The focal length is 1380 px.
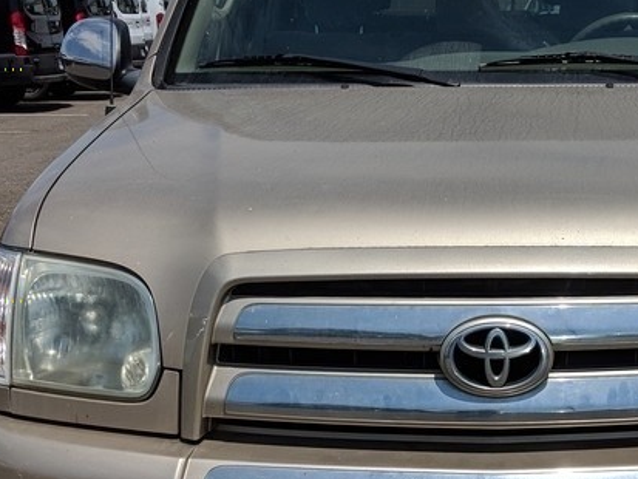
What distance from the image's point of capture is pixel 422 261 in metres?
2.27

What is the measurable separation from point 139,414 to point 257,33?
1552 millimetres

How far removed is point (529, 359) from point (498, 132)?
2.36 feet

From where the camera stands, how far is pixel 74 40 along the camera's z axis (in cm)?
434

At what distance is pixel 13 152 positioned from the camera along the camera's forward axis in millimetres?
15807

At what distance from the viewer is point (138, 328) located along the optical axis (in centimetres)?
244

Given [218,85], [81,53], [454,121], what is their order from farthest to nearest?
[81,53] → [218,85] → [454,121]

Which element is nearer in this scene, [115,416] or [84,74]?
[115,416]

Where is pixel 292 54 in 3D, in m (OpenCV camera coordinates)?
(-0.06, -0.47, 3.61)

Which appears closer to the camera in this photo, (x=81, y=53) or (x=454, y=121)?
(x=454, y=121)

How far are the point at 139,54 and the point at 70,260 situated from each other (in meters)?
2.33

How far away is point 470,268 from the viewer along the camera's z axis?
225 cm

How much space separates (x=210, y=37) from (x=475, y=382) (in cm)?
175

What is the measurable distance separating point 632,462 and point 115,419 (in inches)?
34.9

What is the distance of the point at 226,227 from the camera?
2.41m

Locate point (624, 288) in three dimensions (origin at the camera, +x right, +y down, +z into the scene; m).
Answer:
(0.51, 0.08, 2.27)

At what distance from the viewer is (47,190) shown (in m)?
2.72

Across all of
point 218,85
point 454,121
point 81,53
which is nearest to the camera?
point 454,121

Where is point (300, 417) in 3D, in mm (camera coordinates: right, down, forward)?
(-31, 297, 2305)

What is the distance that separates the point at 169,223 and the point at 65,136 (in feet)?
50.2

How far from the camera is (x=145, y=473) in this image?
2309mm

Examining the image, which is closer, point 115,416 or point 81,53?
point 115,416

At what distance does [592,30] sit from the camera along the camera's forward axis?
3.62 m
